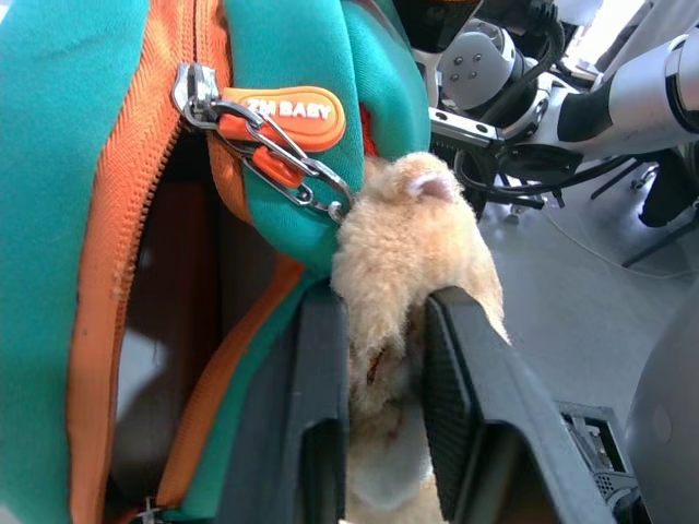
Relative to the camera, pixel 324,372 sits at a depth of 7 centimeters.
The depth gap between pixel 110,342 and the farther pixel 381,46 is 3 centimeters.
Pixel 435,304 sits 8 centimeters from the camera.
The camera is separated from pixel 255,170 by 9 centimeters.
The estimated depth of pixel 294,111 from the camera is 9 centimeters.
